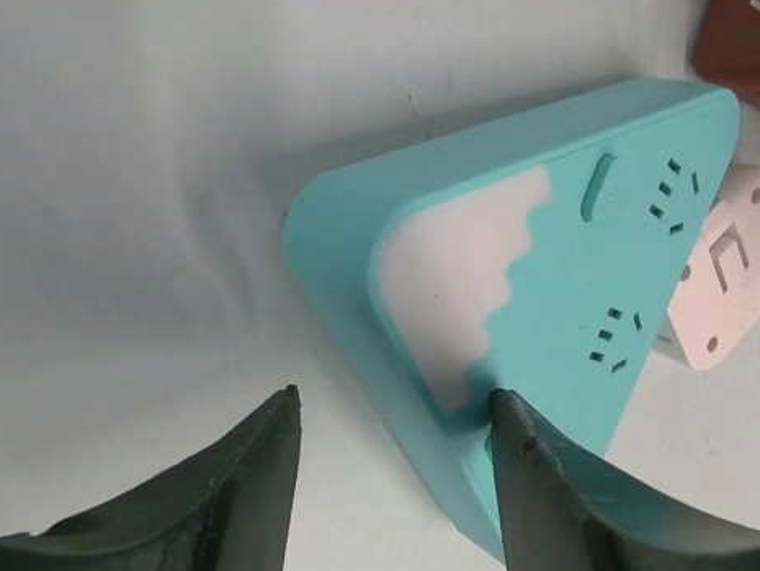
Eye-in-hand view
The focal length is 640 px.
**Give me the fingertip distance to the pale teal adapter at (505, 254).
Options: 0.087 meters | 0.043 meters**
0.043 meters

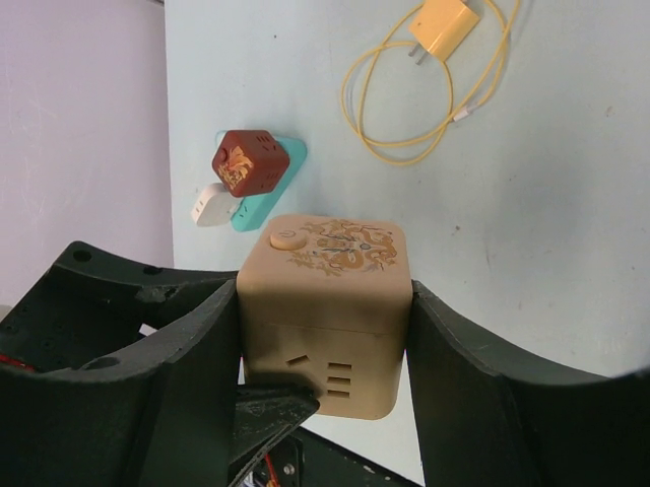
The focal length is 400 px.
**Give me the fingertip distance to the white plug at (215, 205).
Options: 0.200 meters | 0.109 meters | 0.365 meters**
0.365 meters

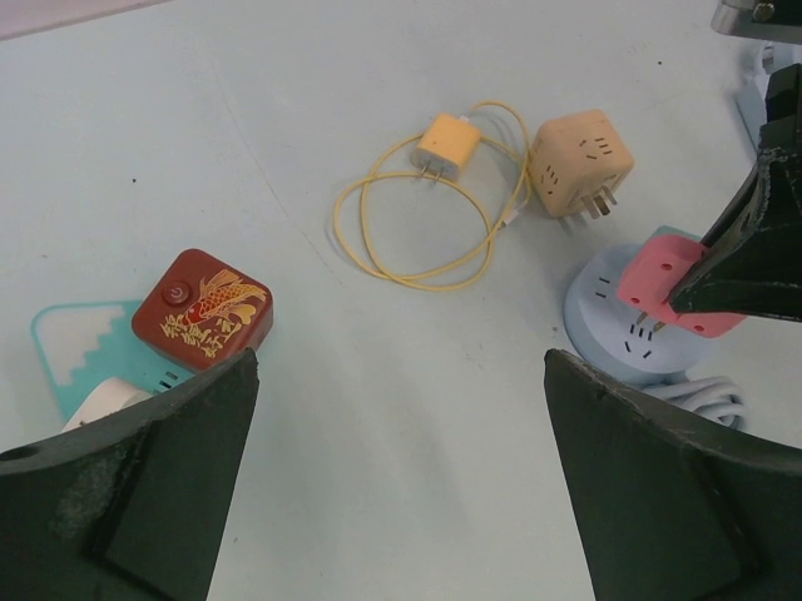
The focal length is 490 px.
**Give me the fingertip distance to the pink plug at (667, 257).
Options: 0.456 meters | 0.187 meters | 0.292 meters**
0.187 meters

